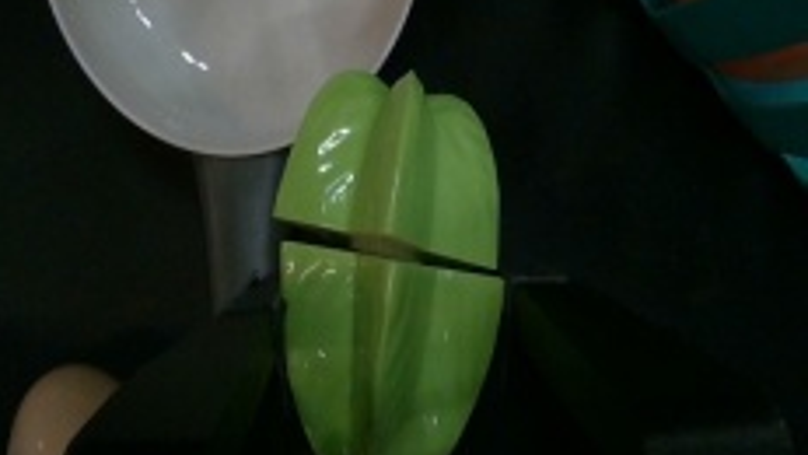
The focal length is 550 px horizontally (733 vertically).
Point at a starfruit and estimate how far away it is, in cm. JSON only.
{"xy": [393, 327], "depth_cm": 10.1}
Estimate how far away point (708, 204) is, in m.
0.187
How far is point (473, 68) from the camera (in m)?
0.190
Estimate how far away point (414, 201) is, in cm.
10.6
